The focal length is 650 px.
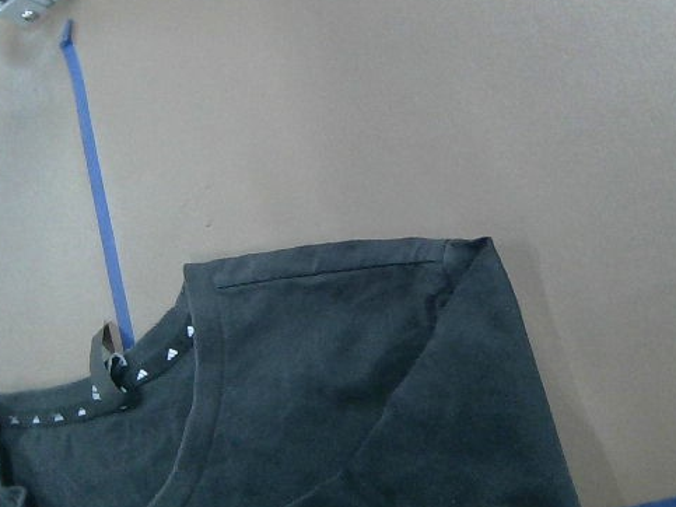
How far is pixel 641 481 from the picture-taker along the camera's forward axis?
0.773ft

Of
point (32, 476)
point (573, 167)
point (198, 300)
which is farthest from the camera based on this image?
point (32, 476)

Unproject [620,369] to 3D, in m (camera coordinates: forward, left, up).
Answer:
(0.244, -0.109, -0.045)

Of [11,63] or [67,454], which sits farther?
[11,63]

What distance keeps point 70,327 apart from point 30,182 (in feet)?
0.34

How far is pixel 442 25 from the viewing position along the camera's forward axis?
298mm

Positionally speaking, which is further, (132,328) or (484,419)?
(132,328)

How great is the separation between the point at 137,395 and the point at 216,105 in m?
0.17

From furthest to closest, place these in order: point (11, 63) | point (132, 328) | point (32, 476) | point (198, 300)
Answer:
1. point (11, 63)
2. point (32, 476)
3. point (132, 328)
4. point (198, 300)

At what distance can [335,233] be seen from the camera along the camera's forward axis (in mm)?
315

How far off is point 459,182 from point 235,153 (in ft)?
0.43

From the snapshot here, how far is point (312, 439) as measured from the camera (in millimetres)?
309

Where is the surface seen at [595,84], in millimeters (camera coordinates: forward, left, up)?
(261, -107, 70)

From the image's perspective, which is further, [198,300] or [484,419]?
[198,300]

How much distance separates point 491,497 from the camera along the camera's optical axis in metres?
0.25

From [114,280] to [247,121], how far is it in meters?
0.13

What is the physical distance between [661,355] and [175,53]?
303mm

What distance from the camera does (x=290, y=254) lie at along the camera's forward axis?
1.060 ft

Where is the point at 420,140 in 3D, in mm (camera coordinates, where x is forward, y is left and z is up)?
(297, -38, 52)

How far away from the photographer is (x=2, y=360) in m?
0.43

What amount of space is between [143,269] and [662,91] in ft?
0.93

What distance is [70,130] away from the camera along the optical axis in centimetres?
42.2

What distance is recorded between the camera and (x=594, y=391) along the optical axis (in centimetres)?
24.7
